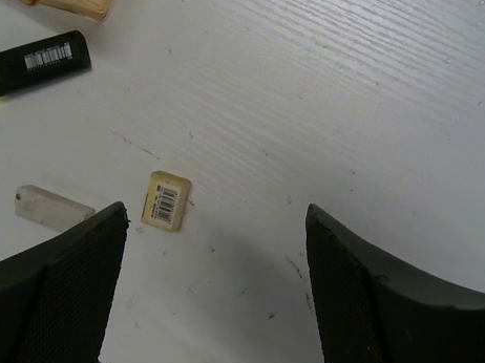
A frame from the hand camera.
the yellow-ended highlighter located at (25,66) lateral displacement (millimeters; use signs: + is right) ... -125
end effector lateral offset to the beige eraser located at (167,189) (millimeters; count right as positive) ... -33
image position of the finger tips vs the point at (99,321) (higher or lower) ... higher
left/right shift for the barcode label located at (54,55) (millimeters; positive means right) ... -105
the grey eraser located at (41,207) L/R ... left
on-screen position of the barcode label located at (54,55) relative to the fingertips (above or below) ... above
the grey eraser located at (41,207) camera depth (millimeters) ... 273
